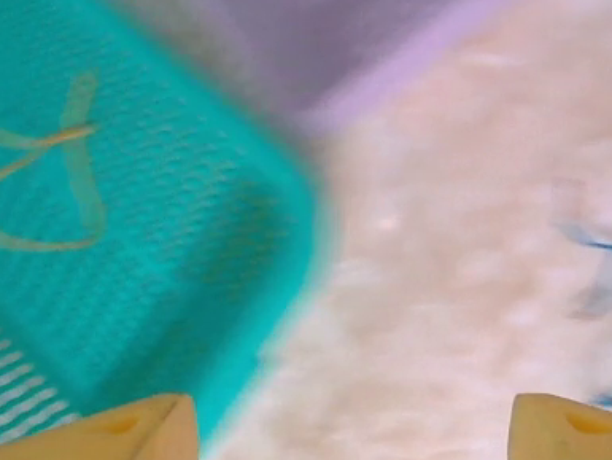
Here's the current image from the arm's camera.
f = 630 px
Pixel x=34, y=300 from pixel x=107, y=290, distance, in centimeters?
Straight line: 5.7 centimeters.
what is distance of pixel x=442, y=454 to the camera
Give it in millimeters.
About 307 millimeters from the camera.
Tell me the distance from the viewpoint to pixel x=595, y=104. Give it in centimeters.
Roughly 26.0 centimeters from the viewpoint.
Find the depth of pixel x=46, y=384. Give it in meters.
The depth is 0.385 meters.
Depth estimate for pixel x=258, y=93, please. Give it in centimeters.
I'd say 32.5 centimeters.
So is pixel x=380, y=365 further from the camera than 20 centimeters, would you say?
Yes
